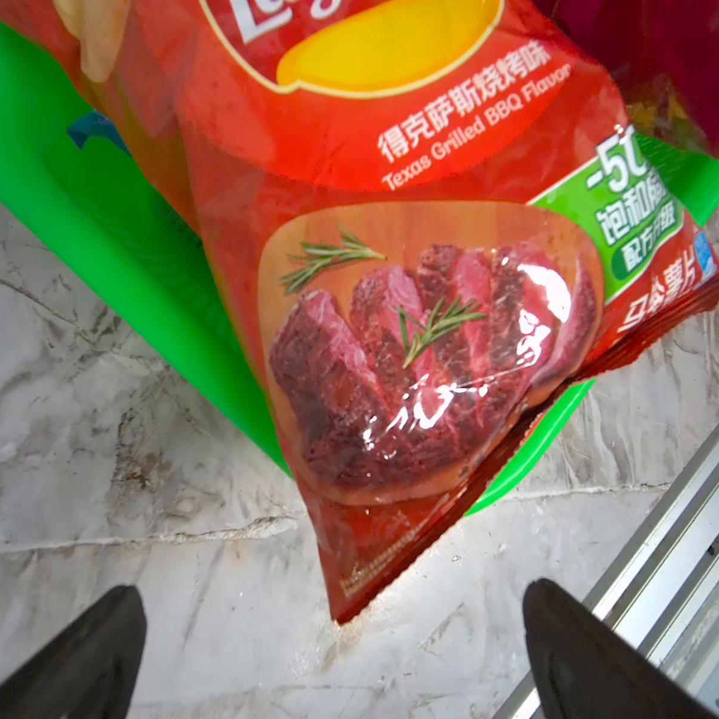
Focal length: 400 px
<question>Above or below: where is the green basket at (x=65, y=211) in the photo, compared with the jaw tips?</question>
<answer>In the photo, the green basket at (x=65, y=211) is above the jaw tips.</answer>
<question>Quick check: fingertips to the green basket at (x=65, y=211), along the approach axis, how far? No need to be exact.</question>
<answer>9cm more.</answer>
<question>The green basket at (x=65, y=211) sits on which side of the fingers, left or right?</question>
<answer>Confirmed: left.</answer>
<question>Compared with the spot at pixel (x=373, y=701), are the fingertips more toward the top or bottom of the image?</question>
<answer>The fingertips are closer to the top edge than the spot at pixel (x=373, y=701).</answer>
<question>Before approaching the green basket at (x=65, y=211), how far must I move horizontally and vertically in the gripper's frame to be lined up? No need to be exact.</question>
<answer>Go 9cm left and 7cm up.</answer>
